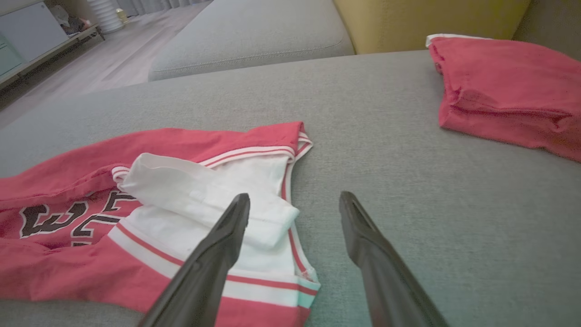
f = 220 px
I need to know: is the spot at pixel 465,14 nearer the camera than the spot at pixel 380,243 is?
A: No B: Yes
A
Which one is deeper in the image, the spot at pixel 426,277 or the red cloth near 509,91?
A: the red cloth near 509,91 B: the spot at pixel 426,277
A
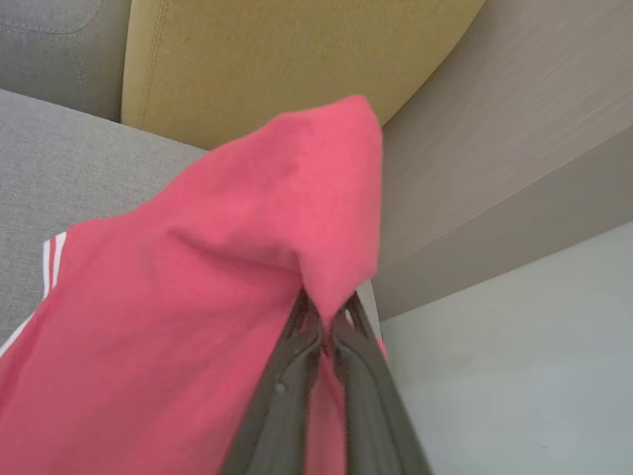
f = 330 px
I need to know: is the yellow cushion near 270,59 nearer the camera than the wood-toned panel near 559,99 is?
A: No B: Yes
A
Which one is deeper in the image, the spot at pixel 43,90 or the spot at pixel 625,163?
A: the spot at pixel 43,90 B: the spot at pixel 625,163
A
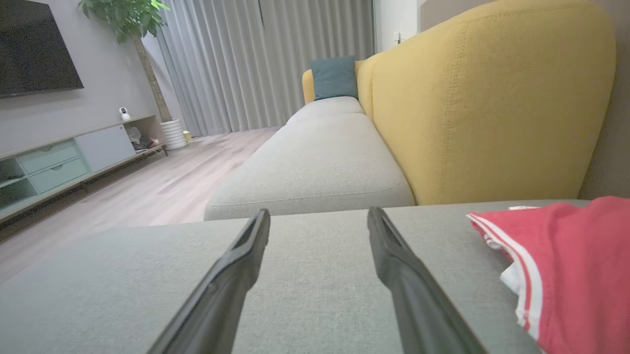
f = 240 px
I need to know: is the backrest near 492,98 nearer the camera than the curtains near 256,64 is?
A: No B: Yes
B
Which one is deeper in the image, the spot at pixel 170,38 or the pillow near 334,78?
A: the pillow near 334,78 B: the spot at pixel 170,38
B
